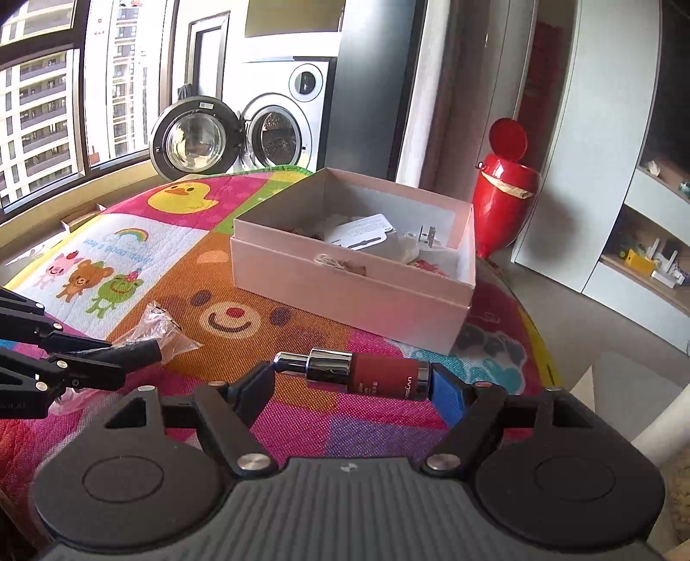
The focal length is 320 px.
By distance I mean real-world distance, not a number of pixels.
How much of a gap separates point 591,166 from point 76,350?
5.761 feet

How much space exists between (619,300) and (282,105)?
2.018m

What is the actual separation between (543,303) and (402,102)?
109.0cm

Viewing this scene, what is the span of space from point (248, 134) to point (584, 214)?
1.777 m

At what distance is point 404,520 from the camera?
41 mm

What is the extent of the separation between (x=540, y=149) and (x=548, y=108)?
0.238m

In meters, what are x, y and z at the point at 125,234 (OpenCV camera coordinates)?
(-0.283, -0.071, 0.330)

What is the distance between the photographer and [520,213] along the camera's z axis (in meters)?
1.094

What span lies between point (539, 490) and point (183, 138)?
186.1 centimetres

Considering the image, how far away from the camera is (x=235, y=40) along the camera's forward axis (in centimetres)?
129.0

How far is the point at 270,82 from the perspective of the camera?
4.200 feet

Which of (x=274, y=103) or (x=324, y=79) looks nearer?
(x=324, y=79)

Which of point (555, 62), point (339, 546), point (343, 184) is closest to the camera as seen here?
point (339, 546)

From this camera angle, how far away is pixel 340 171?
1.295 ft

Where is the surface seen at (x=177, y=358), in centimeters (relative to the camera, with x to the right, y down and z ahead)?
(-12.8, 5.0, 21.1)

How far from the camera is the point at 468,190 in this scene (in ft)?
4.417

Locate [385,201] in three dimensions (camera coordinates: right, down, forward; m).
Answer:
(0.045, -0.113, 0.394)

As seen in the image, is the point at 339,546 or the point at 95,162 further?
the point at 95,162

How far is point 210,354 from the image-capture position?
0.220 meters

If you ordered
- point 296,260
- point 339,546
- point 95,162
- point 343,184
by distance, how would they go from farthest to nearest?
point 95,162, point 343,184, point 296,260, point 339,546

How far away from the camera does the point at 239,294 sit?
0.279 m

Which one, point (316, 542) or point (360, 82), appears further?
point (360, 82)

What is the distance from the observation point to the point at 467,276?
25.7cm
